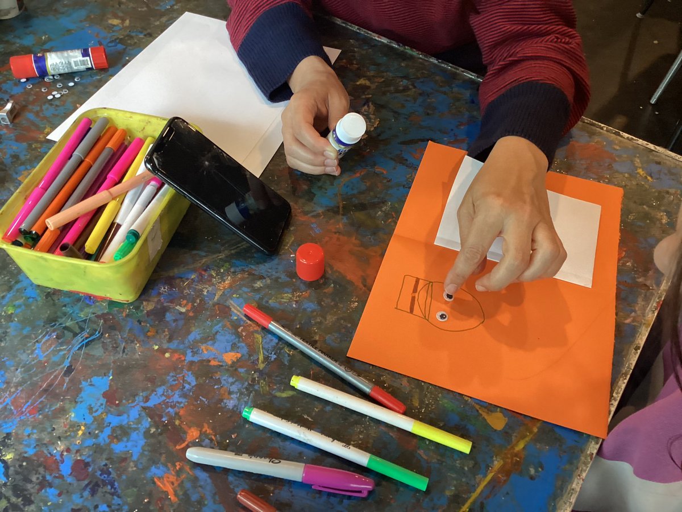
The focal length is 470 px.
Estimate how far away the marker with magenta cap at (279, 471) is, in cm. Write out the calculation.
Edge pixels: (185, 453), (374, 487)
Actual span parallel to the image plane ≈ 18.0 cm
Apparent span = √((374 - 185)² + (487 - 453)²) = 192 px
Distance from the camera = focal length × actual span / apparent span = 470 × 18.0 / 192 = 44.1 cm
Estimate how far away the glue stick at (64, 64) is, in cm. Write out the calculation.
Edge pixels: (10, 68), (106, 56)
Actual span parallel to the image plane ≈ 15.3 cm
Apparent span = √((106 - 10)² + (68 - 56)²) = 97 px
Distance from the camera = focal length × actual span / apparent span = 470 × 15.3 / 97 = 74.1 cm
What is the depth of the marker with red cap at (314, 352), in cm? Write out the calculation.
Edge pixels: (244, 306), (403, 411)
Actual span parallel to the image plane ≈ 20.5 cm
Apparent span = √((403 - 244)² + (411 - 306)²) = 191 px
Distance from the camera = focal length × actual span / apparent span = 470 × 20.5 / 191 = 50.4 cm
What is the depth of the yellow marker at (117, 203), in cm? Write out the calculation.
Edge pixels: (154, 138), (86, 254)
Actual span parallel to the image plane ≈ 15.5 cm
Apparent span = √((154 - 86)² + (254 - 138)²) = 134 px
Distance from the camera = focal length × actual span / apparent span = 470 × 15.5 / 134 = 54.4 cm
